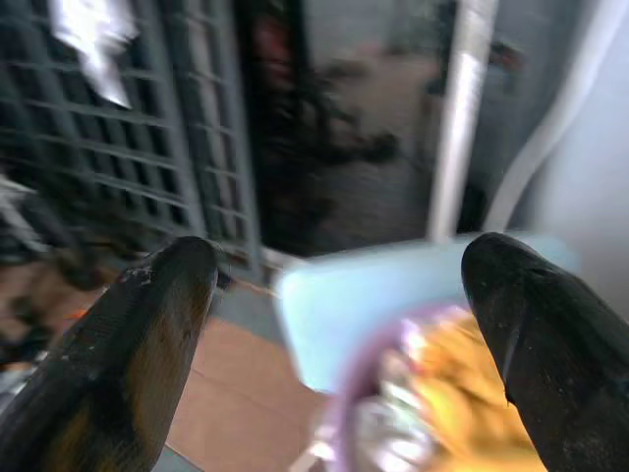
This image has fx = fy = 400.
closer: the surface at (556,170) or the surface at (571,404): The surface at (571,404)
more distant of the surface at (392,404) / the surface at (473,407): The surface at (392,404)
camera depth of the surface at (527,381): 7.5 cm
